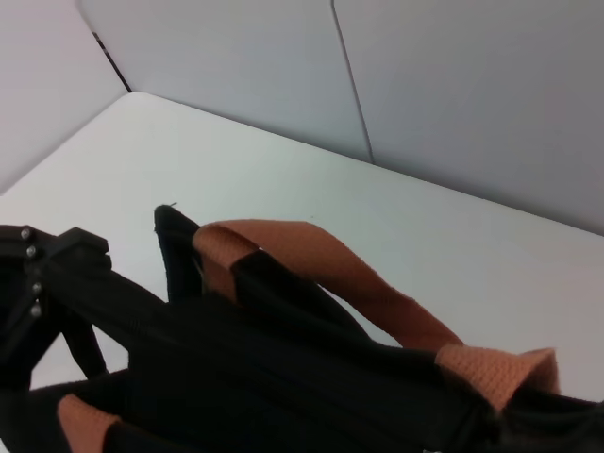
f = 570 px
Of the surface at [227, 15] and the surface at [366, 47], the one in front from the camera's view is the surface at [366, 47].
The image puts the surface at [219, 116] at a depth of 69.2 centimetres.
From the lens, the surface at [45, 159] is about 73.8 centimetres away.
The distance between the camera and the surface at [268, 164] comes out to 59.6 centimetres.
